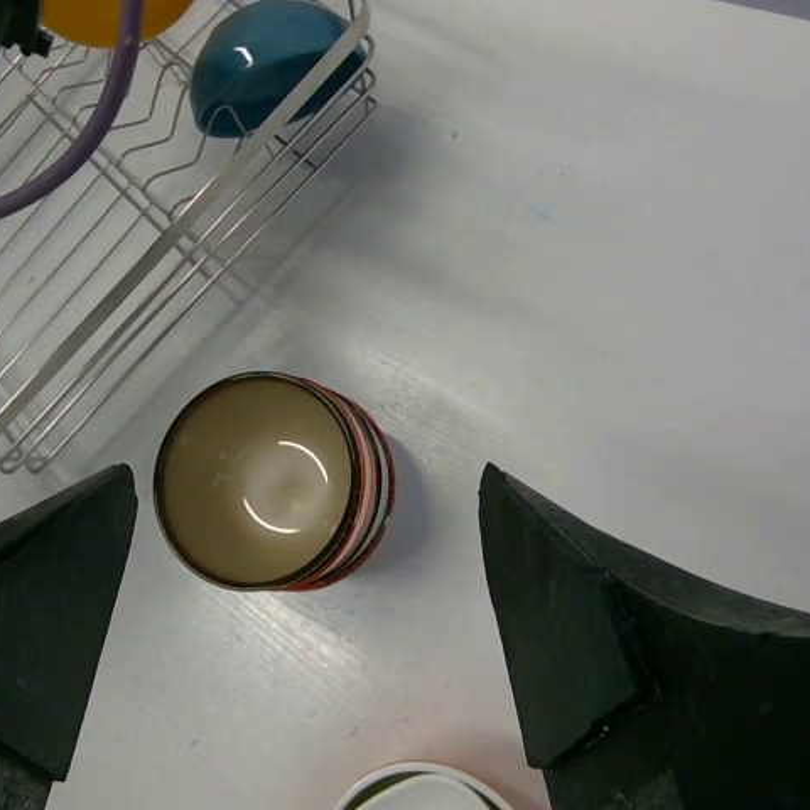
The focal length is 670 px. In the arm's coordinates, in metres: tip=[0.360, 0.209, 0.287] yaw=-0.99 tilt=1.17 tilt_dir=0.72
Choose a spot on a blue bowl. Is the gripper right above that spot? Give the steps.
Blue bowl: pixel (267, 46)
Spot straight below the gripper: (471, 546)
Error right in the image ≈ -0.079 m
Error up in the image ≈ 0.268 m
Image right, in the arm's axes = (cos(yaw), sin(yaw)) = (cos(-0.99), sin(-0.99)) = (0.549, -0.836)
Image up, in the arm's axes = (-sin(yaw), cos(yaw)) = (0.836, 0.549)
Move = error right * image right + error up * image up = -0.079 * (0.549, -0.836) + 0.268 * (0.836, 0.549) = (0.181, 0.213) m
Goal = tip + move = (0.360, 0.209) + (0.181, 0.213) = (0.541, 0.422) m
Length of the move = sqrt(0.181^2 + 0.213^2) = 0.280 m
Lined up (within 0.02 m)? 0.280 >= 0.02, so no
